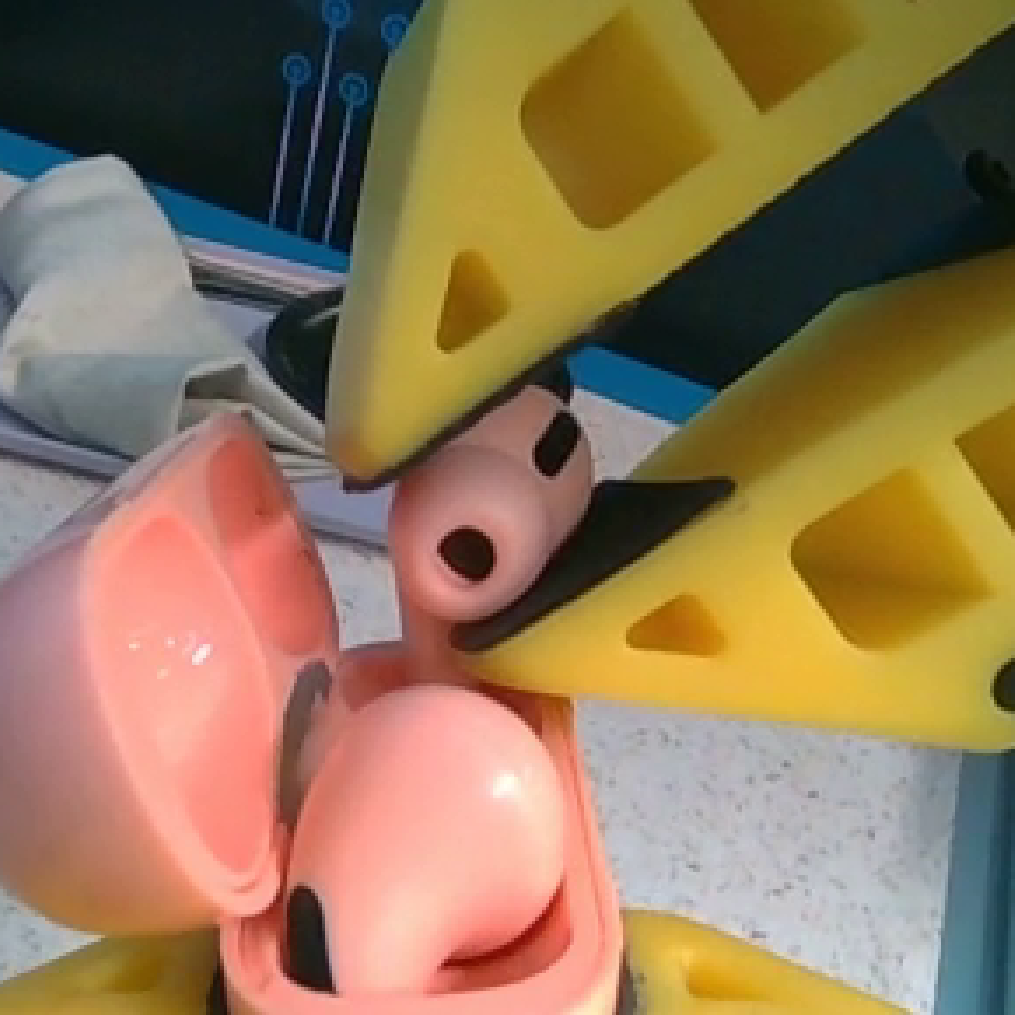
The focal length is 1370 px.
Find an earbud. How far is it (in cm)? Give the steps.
Position in the image: (428, 845)
Endpoints: (295, 838), (565, 838)
Apparent span = 565 - 295 = 270 px
Real span ≈ 1.5 cm
Depth = focal length × real span / apparent span = 1370 × 1.5 / 270 = 7.6 cm
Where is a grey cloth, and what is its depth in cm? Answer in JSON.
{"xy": [117, 358], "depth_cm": 57.1}
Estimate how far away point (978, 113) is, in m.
0.136
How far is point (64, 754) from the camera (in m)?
0.064
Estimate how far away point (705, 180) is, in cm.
8.5
